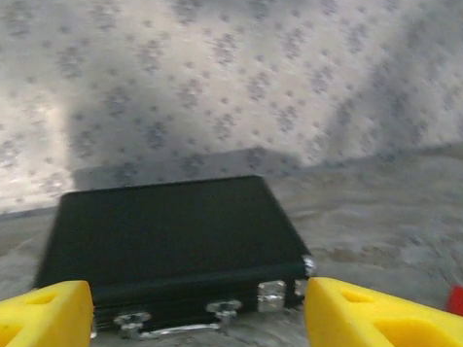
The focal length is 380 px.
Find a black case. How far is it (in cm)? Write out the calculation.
Location: (163, 251)
Endpoints: (40, 268), (304, 243)
Span in the image = sqrt((304 - 40)^2 + (268 - 243)^2) = 265 px
True span: about 28.9 cm
Depth = focal length * true span / span in the image = 380 * 28.9 / 265 = 41.4 cm
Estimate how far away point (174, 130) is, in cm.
63.2
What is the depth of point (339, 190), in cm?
64.3
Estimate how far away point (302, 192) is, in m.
0.64
